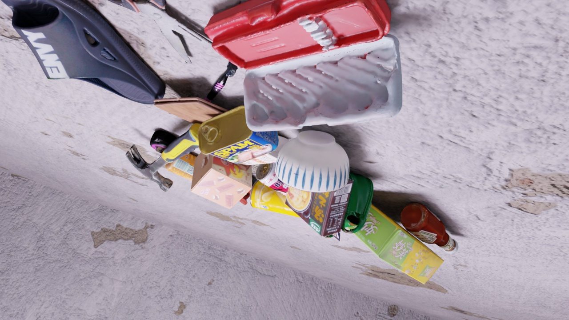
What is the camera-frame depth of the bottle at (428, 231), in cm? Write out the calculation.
Opposite edges: (404, 207), (454, 252)
Actual size across the line of sight ≈ 14.3 cm
Size in pixels = √((454 − 404)² + (252 − 207)²) = 67 px
Focal length ≈ 410 px
Depth = focal length × actual size / size in pixels = 410 × 14.3 / 67 = 87.5 cm
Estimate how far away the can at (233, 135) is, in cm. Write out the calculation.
Opposite edges: (197, 136), (278, 136)
Actual size across the line of sight ≈ 12.8 cm
Size in pixels = 278 − 197 = 81 px
Depth = focal length × actual size / size in pixels = 410 × 12.8 / 81 = 64.8 cm
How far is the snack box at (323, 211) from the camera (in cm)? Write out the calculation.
Opposite edges: (285, 201), (348, 200)
Actual size across the line of sight ≈ 11.0 cm
Size in pixels = √((348 − 285)² + (201 − 200)²) = 63 px
Depth = focal length × actual size / size in pixels = 410 × 11.0 / 63 = 71.6 cm
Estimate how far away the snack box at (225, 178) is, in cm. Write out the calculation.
Opposite edges: (193, 173), (251, 189)
Actual size across the line of sight ≈ 12.1 cm
Size in pixels = √((251 − 193)² + (189 − 173)²) = 60 px
Depth = focal length × actual size / size in pixels = 410 × 12.1 / 60 = 82.7 cm
